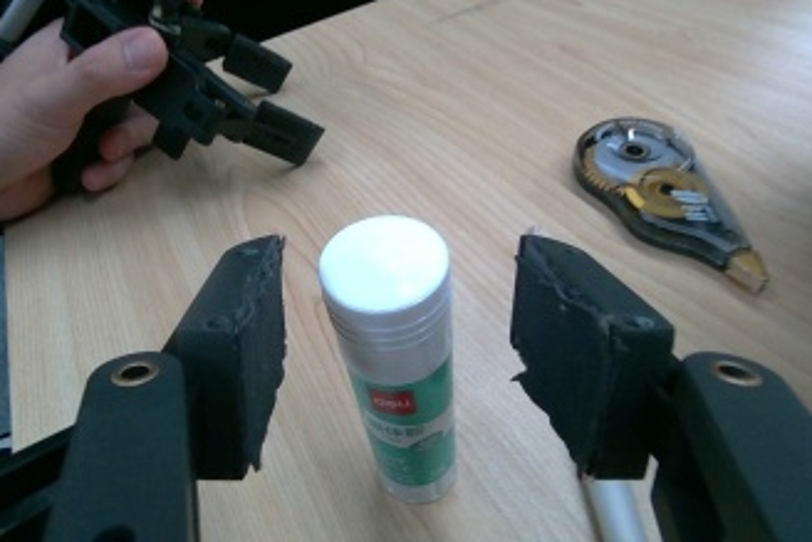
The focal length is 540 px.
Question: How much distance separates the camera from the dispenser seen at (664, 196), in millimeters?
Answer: 218 millimeters.

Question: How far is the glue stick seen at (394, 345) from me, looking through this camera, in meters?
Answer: 0.089 meters.

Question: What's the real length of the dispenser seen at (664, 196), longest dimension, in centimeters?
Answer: 9.9 centimeters.

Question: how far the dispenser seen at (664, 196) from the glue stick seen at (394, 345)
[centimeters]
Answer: 18.0 centimeters.

